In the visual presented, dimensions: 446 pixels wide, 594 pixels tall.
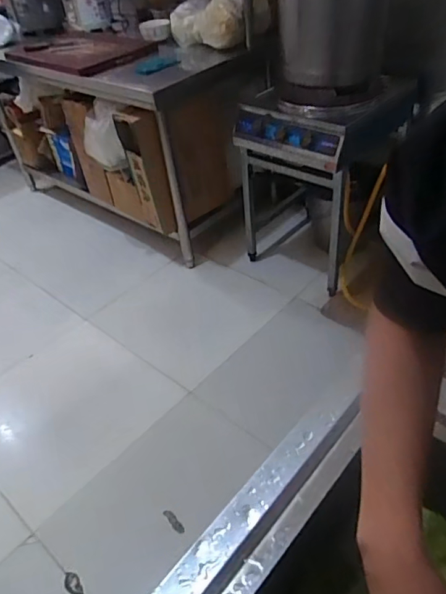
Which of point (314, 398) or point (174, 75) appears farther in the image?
point (174, 75)

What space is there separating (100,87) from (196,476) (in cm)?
132.2

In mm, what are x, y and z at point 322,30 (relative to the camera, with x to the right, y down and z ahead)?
(290, -776, 1381)

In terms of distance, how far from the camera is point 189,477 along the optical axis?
132.3 cm

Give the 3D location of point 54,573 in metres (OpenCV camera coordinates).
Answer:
(-0.418, 0.685, 1.174)

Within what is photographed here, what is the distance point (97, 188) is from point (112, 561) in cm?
151.4

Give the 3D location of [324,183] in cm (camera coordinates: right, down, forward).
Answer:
(33.4, -37.2, 155.9)

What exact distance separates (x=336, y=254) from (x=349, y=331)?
0.913 feet

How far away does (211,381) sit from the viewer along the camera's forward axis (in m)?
1.53

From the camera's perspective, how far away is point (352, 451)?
1.766ft

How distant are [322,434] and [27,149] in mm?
2317

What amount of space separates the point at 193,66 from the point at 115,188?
0.60m

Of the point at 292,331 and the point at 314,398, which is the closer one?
the point at 314,398

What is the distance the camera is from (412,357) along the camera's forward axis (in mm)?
421

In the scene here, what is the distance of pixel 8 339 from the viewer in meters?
1.88

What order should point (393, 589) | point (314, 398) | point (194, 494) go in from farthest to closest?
point (314, 398), point (194, 494), point (393, 589)

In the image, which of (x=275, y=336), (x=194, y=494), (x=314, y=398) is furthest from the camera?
(x=275, y=336)

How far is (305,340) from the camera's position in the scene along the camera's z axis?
1.64 metres

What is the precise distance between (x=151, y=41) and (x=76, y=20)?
58.0 centimetres

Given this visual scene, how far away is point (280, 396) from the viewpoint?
148.3cm

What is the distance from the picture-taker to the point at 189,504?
1275 mm

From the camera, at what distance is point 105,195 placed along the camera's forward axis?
2123 millimetres

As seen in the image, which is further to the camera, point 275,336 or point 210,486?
point 275,336
